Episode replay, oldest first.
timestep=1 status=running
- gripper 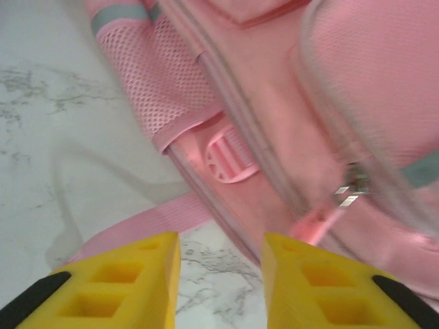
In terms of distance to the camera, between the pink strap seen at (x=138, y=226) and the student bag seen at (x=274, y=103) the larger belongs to the pink strap.
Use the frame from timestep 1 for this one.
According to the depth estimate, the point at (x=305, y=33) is 121 mm from the camera.
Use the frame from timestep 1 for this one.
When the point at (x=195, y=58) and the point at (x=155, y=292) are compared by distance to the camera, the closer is the point at (x=155, y=292).
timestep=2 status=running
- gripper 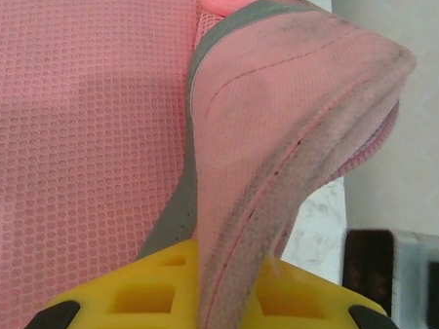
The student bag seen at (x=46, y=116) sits 140 mm from the camera.
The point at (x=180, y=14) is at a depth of 170 mm.
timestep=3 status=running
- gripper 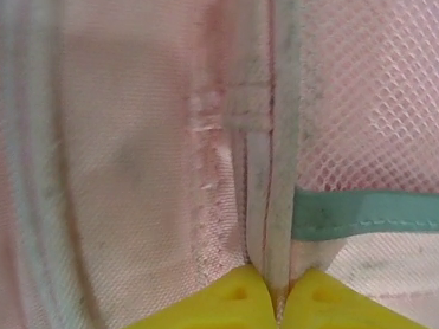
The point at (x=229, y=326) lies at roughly 72 mm from the camera.
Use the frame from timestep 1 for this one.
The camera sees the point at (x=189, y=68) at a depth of 171 mm.
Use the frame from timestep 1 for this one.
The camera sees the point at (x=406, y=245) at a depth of 123 mm.
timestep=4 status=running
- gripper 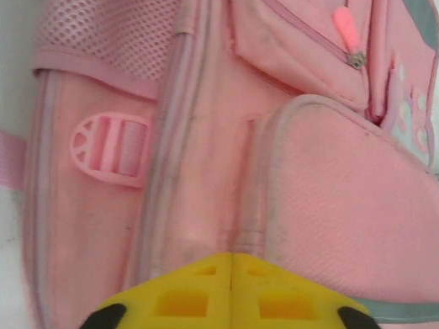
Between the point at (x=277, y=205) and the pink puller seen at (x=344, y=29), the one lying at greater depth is the pink puller seen at (x=344, y=29).
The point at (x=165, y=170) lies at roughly 116 mm from the camera.
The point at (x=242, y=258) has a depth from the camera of 85 mm.
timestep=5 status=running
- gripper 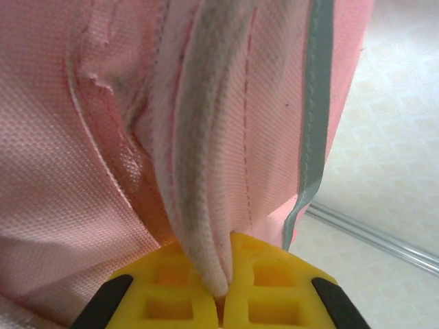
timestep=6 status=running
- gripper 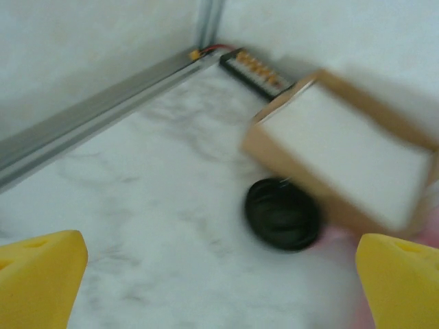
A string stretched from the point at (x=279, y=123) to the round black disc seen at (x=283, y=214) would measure 130 mm.
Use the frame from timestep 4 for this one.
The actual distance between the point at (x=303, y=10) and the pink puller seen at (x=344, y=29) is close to 41 mm.
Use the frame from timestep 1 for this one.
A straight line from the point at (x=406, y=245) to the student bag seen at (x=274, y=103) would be 91 mm long.
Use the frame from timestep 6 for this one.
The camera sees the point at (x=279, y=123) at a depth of 363 mm.
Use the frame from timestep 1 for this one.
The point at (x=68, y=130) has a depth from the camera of 198 mm.
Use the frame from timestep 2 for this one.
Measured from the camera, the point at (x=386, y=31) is 565 mm away.
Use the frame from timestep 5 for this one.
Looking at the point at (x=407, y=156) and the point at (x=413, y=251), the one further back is the point at (x=413, y=251).
